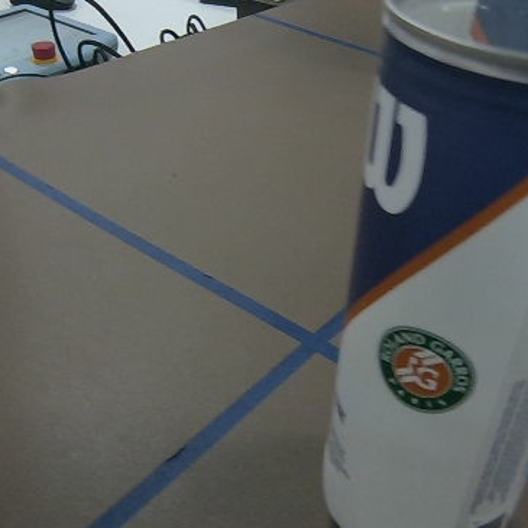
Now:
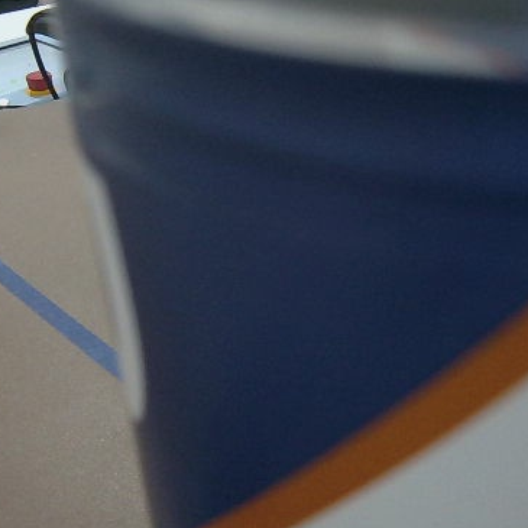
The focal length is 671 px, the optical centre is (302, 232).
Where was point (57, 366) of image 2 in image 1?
[149, 277]
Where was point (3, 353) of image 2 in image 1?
[105, 269]
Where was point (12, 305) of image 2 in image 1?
[100, 235]
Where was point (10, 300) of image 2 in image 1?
[97, 231]
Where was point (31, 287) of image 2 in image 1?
[110, 222]
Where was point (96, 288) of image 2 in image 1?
[163, 222]
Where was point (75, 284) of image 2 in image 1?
[146, 219]
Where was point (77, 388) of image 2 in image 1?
[169, 292]
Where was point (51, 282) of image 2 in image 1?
[126, 218]
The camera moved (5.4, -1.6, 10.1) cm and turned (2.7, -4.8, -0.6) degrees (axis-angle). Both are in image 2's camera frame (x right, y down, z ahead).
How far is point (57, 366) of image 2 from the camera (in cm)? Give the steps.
Same point in image 1: (149, 277)
Lens distortion: small
Corrected for the turn = (149, 277) rotated by (-2.7, 4.8, 0.6) degrees = (206, 307)
Parallax in x = 206 − 57 = 149 px
Pixels from centre = 206 − 302 = -96 px
Depth = (focal length × move right − pixels from centre × move ahead) / parallax = (671 × 5.4 − (-96) × 10.1) / 149 = (3623.4 − (-969.6)) / 149 = 4593 / 149 = 30.8 cm
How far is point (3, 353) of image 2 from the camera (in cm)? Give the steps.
Same point in image 1: (105, 269)
Lens distortion: small
Corrected for the turn = (105, 269) rotated by (-2.7, 4.8, 0.6) degrees = (164, 298)
Parallax in x = 164 − 3 = 161 px
Pixels from centre = 164 − 302 = -138 px
Depth = (focal length × move right − pixels from centre × move ahead) / parallax = (671 × 5.4 − (-138) × 10.1) / 161 = (3623.4 − (-1393.8)) / 161 = 5017.2 / 161 = 31.2 cm
